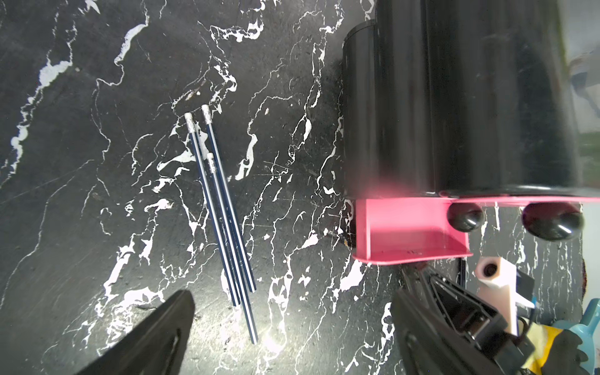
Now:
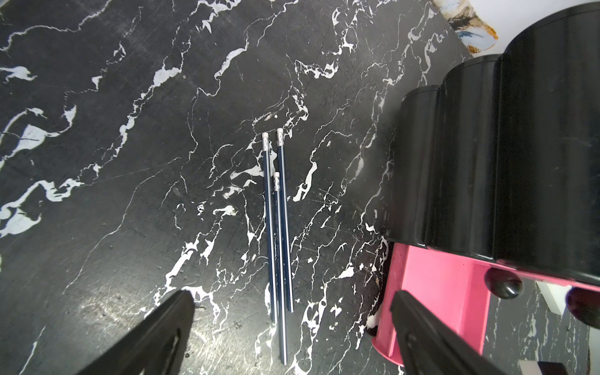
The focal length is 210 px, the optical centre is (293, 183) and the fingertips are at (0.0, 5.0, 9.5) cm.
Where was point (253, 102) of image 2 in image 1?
[168, 82]
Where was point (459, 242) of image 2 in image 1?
[405, 183]
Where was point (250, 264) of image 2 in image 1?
[199, 254]
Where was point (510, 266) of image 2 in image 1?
[452, 196]
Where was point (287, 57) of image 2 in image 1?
[199, 24]
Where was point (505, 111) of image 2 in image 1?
[432, 28]
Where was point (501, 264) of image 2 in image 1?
[445, 196]
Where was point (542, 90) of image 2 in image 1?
out of view
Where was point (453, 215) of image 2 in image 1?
[397, 157]
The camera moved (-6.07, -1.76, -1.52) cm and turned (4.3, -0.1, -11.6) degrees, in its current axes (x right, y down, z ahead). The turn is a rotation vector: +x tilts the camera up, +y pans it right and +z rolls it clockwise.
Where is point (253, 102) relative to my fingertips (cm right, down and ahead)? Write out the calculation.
In image 1: (168, 82)
Lens distortion: small
Corrected for the turn = (168, 82) rotated by (-4.3, 0.1, 11.6) degrees = (193, 79)
Disparity in x = 193 - 253 = -60 px
Pixels from centre = 193 - 293 = -100 px
Depth = (focal length * move right - pixels from centre * move ahead) / disparity = (210 * (-6.07) - (-100) * (-1.52)) / (-60) = (-1274.7 - 152) / (-60) = -1426.7 / (-60) = 23.8 cm
Right of the camera ≈ -4.5 cm
Down from the camera ≈ -8.6 cm
Offset = (right, down, depth) - fingertips = (-4.5, -8.6, 23.8) - (0.0, 5.0, 9.5) = (-4.5, -13.6, 14.3) cm
If I closed now, would that point be between the fingertips? no
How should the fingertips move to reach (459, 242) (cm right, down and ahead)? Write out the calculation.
In image 1: (405, 183)
Lens distortion: small
Corrected for the turn = (405, 183) rotated by (-4.3, 0.1, 11.6) degrees = (402, 221)
Disparity in x = 402 - 459 = -57 px
Pixels from centre = 402 - 293 = 109 px
Depth = (focal length * move right - pixels from centre * move ahead) / disparity = (210 * (-6.07) - 109 * (-1.52)) / (-57) = (-1274.7 - (-165.68)) / (-57) = -1109.02 / (-57) = 19.5 cm
Right of the camera ≈ 15.5 cm
Down from the camera ≈ 5.1 cm
Offset = (right, down, depth) - fingertips = (15.5, 5.1, 19.5) - (0.0, 5.0, 9.5) = (15.5, 0.1, 10.0) cm
If I closed now, would that point be between the fingertips? no
